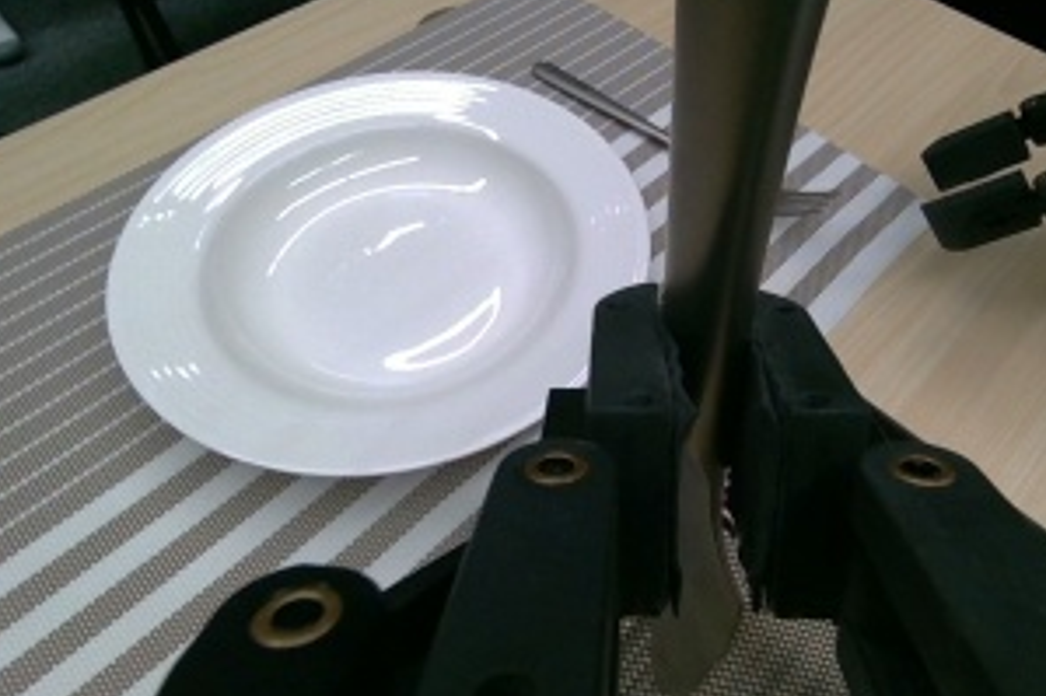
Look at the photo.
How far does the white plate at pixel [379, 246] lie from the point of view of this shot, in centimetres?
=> The camera is 33.9cm from the white plate at pixel [379, 246].
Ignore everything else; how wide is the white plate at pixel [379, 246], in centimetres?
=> About 20.6cm across.
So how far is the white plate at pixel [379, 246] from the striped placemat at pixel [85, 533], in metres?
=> Close to 0.153m.
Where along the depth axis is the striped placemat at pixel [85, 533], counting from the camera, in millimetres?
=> Close to 266mm.
